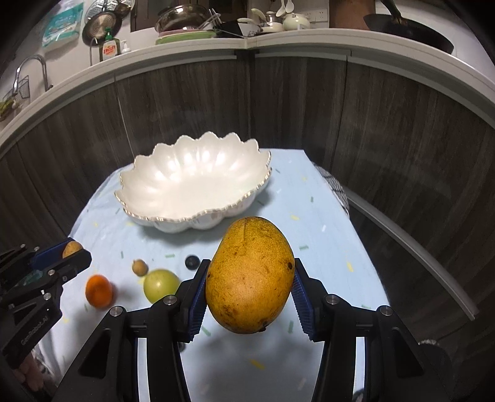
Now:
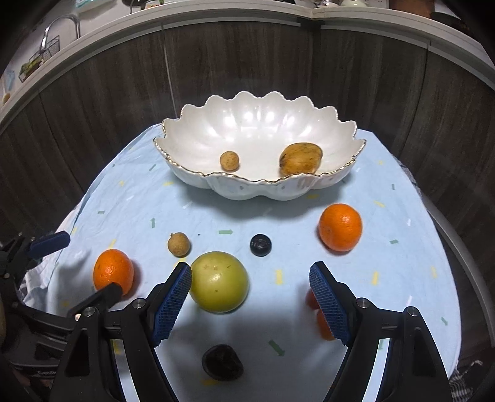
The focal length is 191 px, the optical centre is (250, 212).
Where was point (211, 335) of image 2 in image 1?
hidden
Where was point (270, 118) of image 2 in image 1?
[206, 157]
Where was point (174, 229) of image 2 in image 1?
[136, 257]
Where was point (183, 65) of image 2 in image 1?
[135, 112]
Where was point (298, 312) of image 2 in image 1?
hidden
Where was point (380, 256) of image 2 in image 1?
hidden
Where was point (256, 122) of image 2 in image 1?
[195, 162]
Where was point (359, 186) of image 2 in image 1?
[278, 205]
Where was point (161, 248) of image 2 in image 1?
[128, 271]
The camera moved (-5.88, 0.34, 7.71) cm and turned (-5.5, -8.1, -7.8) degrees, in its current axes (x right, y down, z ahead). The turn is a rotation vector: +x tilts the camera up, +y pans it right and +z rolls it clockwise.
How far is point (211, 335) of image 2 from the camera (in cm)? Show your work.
In image 1: hidden, so can't triangulate
Depth ≈ 12.6 cm
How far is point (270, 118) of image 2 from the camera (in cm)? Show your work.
In image 1: (206, 157)
Lens distortion: too large to triangulate
Depth ≈ 33.0 cm
